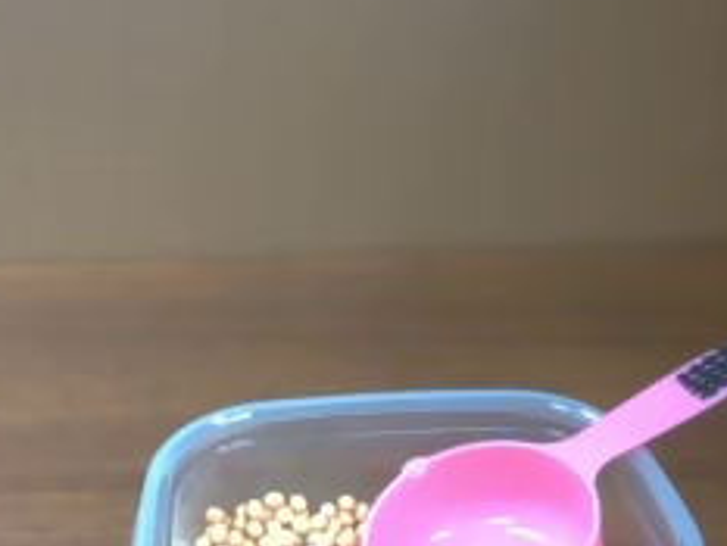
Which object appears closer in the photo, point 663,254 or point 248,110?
point 248,110

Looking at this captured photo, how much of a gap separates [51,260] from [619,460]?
40.6 centimetres

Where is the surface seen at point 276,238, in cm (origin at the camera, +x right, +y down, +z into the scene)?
(-5.5, -2.1, 63.6)

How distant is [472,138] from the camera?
0.624 meters

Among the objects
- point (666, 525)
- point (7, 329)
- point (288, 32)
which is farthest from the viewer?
point (288, 32)

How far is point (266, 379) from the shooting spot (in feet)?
1.642

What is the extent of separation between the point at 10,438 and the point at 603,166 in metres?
0.392

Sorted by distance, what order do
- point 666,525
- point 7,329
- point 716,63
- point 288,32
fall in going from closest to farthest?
point 666,525 < point 7,329 < point 288,32 < point 716,63

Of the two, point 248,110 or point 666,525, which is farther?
point 248,110

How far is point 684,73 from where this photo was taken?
0.623 m

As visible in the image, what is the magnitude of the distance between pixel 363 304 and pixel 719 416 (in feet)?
0.655

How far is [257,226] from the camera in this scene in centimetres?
63.0

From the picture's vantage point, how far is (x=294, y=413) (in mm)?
342

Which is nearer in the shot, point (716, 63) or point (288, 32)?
point (288, 32)

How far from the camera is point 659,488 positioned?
30.5cm

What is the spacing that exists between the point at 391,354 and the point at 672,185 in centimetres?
24.5

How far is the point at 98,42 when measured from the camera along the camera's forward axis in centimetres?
57.0

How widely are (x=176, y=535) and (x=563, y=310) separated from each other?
1.067 ft

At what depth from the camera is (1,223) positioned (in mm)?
608

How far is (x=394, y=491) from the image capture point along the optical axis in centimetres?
33.0

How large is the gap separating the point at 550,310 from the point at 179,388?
0.708 ft

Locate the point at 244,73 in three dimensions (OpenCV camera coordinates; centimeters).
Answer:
(-6.9, -11.6, 58.8)

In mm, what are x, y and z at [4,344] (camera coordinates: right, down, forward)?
(-188, 38, 524)
